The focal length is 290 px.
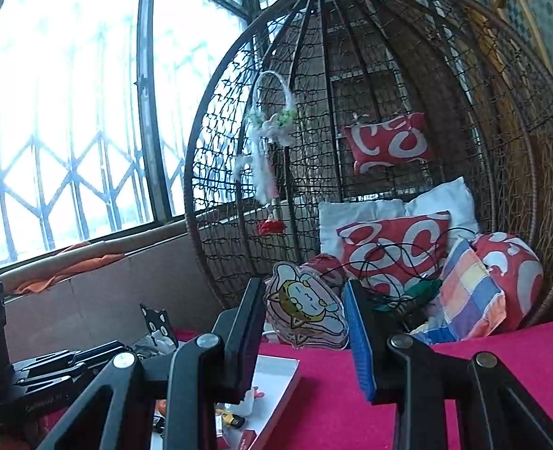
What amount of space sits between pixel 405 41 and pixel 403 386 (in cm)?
146.9

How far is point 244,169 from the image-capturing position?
0.865m

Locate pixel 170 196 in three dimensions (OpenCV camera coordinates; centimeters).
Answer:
(-43.8, -11.3, 112.2)

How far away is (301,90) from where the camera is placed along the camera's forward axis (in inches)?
36.45

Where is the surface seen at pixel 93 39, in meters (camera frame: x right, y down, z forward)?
(-0.710, -0.666, 0.743)

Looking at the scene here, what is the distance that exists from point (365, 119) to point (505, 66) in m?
0.557

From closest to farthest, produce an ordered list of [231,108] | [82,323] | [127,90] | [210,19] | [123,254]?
1. [82,323]
2. [123,254]
3. [231,108]
4. [127,90]
5. [210,19]

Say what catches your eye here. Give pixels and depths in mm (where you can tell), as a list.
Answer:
- counter (541, 362)
- flat acrylic cartoon charm (305, 309)
- white box (270, 390): 449 mm

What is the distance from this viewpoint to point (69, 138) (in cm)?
73.2

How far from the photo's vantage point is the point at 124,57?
2.870 ft

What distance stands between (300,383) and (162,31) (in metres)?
1.427

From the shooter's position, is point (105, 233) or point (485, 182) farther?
point (105, 233)

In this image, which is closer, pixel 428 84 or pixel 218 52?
pixel 428 84

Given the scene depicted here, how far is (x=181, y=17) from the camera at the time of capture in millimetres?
1120

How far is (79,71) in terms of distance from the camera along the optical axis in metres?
0.725

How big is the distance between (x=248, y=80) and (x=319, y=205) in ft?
1.714

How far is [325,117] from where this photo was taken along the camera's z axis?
40.61 inches

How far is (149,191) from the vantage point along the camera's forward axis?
958mm
